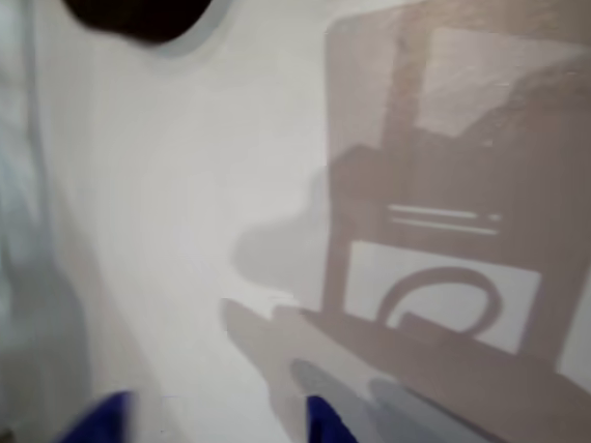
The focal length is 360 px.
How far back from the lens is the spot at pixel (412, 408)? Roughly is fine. 0.07 m
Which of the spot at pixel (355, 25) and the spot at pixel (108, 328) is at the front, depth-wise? the spot at pixel (355, 25)
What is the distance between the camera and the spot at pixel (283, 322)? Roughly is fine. 0.09 m
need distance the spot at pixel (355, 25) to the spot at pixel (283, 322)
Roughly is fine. 0.07 m
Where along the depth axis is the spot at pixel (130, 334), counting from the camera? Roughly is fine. 0.14 m
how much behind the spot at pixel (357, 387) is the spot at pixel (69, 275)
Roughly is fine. 0.07 m
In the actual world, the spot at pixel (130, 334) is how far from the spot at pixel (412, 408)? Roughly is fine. 0.11 m
